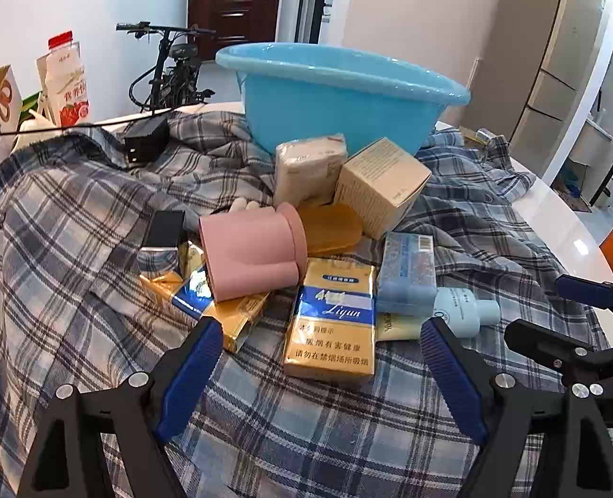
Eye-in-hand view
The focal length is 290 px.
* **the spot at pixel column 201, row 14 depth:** 267.0 centimeters
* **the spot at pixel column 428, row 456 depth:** 13.7 centimeters
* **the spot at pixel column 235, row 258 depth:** 17.8 centimeters
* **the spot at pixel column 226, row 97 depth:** 233.6 centimeters
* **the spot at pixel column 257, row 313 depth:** 18.0 centimeters
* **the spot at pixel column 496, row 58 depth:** 119.9 centimeters
